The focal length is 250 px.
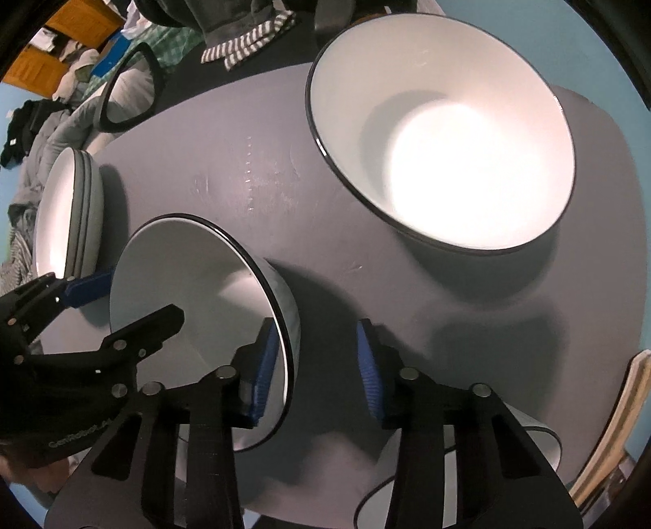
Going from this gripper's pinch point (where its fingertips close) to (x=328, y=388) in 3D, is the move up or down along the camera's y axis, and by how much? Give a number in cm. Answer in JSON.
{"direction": "down", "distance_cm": 3.9}

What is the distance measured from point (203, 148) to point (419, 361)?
20.6 centimetres

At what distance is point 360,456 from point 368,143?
7.76 inches

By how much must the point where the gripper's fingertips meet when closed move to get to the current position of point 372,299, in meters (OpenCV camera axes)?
(0.030, -0.018, 0.006)

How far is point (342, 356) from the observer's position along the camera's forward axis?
14.0 cm

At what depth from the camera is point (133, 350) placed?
0.283ft

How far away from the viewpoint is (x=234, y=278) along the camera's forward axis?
148 mm

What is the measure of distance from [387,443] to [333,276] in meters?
0.120

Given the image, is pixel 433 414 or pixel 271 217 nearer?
pixel 433 414

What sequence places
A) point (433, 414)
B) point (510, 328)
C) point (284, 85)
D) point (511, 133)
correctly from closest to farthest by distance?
1. point (433, 414)
2. point (511, 133)
3. point (510, 328)
4. point (284, 85)

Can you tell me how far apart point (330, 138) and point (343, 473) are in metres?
0.211

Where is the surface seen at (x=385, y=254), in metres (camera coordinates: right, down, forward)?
(0.038, -0.006, 0.133)

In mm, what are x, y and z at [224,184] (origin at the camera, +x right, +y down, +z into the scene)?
(-62, -55, 156)

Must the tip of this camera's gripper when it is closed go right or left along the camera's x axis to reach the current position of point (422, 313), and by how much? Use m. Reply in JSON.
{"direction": "right", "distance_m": 0.058}

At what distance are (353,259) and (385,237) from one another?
21 millimetres

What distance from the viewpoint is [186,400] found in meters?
0.064

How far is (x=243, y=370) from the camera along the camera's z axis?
0.077 metres

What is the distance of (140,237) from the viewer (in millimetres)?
105

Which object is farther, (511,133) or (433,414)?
(511,133)

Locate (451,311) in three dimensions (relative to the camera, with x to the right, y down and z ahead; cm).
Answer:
(7.6, 2.6, 12.4)

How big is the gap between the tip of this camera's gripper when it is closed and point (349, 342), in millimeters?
22

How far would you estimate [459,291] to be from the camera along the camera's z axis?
12.3 centimetres

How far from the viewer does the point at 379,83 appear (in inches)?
4.11

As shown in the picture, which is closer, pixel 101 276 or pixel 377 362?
pixel 377 362

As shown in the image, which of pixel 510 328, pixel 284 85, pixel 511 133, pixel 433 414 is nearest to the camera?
pixel 433 414

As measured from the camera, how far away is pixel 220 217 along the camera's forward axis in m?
0.157

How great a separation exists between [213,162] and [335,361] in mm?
156
